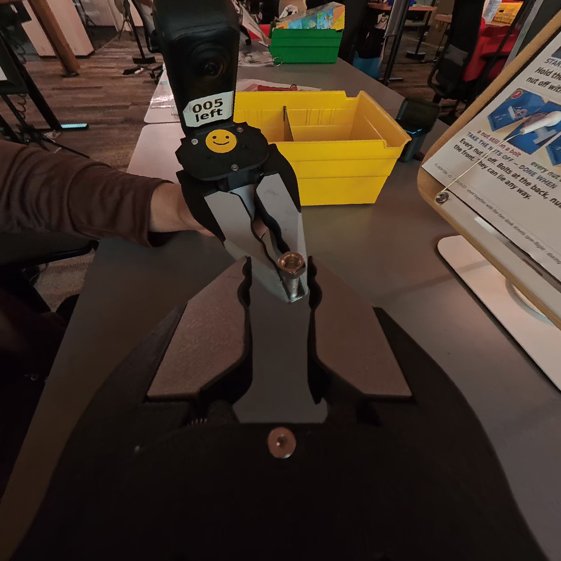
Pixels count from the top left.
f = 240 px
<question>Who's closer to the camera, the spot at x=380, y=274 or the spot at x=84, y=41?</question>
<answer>the spot at x=380, y=274</answer>
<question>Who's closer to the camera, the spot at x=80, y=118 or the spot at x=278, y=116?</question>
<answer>the spot at x=278, y=116</answer>
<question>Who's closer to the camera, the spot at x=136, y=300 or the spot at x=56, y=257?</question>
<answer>the spot at x=136, y=300</answer>
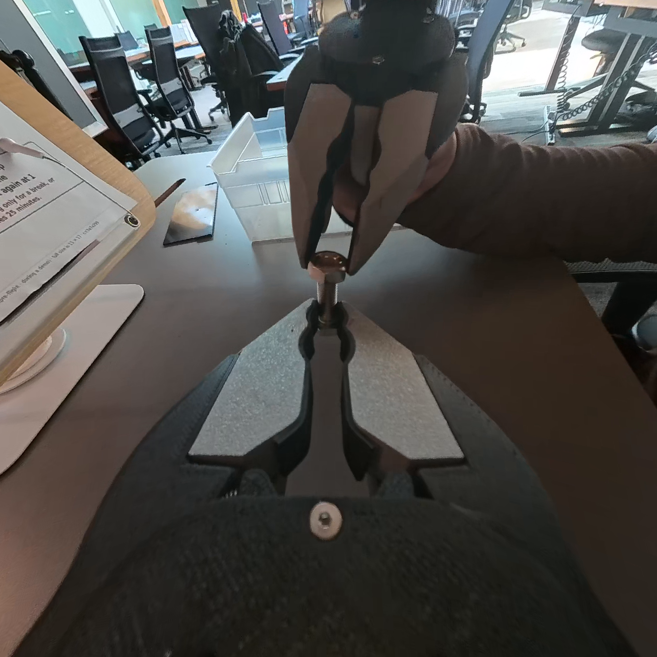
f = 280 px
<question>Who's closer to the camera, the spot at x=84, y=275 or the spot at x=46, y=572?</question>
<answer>the spot at x=46, y=572</answer>
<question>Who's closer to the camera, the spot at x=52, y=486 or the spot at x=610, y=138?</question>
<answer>the spot at x=52, y=486</answer>
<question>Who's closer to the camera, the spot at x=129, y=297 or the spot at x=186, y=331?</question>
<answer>the spot at x=186, y=331</answer>
